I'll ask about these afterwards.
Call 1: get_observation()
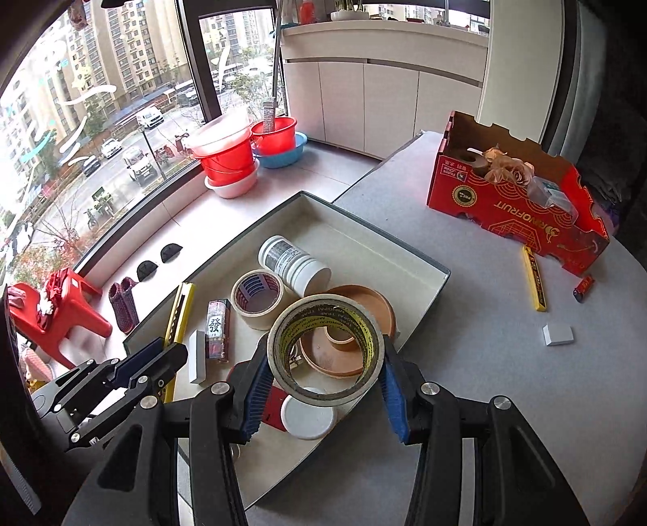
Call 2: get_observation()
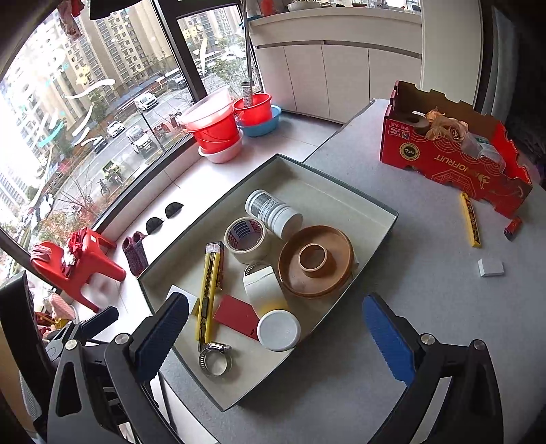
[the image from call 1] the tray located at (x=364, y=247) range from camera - 11.3 inches.
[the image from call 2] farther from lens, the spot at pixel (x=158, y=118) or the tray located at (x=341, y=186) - The spot at pixel (x=158, y=118).
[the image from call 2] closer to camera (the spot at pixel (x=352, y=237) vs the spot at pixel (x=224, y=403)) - The spot at pixel (x=224, y=403).
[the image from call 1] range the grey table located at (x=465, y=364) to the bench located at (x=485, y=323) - 2.1 inches.
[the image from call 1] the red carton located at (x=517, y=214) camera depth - 9.7 inches.
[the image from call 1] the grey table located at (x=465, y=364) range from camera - 7.9 inches.
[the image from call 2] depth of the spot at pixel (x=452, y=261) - 7.9 inches.
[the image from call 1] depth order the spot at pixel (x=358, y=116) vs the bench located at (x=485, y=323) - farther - The spot at pixel (x=358, y=116).
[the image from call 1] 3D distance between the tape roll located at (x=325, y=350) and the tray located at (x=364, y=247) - 5.3 inches.
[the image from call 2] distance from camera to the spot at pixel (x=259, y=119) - 51.2 inches.
